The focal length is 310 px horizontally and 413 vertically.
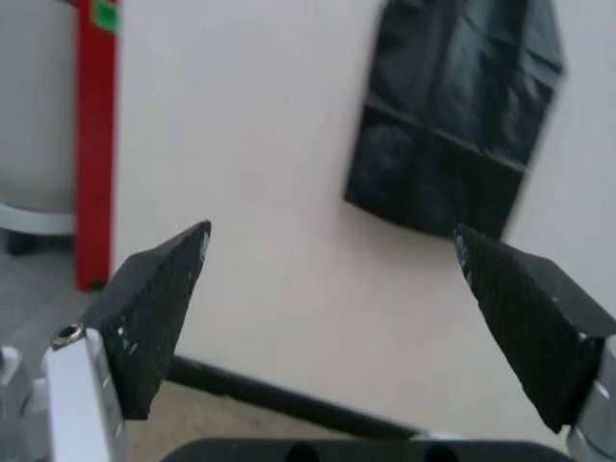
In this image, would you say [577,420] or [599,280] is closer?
[577,420]

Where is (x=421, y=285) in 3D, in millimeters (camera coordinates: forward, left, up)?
(602, -222, -75)

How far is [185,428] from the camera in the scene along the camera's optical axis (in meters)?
0.610

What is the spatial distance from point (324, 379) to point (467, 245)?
0.606m

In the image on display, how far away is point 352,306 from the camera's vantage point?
62.1 centimetres

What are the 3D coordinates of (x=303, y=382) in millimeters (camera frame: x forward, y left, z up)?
(676, 5, -243)

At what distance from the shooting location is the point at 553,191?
21.32 inches

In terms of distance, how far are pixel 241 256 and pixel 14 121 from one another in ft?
2.044

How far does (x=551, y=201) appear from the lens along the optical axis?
1.794 ft

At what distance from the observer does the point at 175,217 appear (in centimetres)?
58.2

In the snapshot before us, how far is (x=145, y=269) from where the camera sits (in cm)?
8.9

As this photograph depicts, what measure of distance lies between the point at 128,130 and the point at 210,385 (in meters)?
0.419

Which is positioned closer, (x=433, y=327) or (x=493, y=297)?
(x=493, y=297)

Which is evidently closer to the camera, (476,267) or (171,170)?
(476,267)

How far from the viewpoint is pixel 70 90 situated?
73.5cm

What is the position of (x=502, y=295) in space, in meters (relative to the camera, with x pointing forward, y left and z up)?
(0.097, -0.062, -0.015)

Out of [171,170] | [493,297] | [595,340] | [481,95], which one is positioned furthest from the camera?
[171,170]

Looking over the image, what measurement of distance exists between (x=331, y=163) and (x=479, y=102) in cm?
23.8

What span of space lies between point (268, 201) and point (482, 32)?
1.273 feet

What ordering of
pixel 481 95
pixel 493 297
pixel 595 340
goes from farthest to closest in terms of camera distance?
pixel 481 95
pixel 493 297
pixel 595 340

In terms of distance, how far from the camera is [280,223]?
57.9cm

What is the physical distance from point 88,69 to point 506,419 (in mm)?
1076

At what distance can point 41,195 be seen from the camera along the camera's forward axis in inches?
31.91
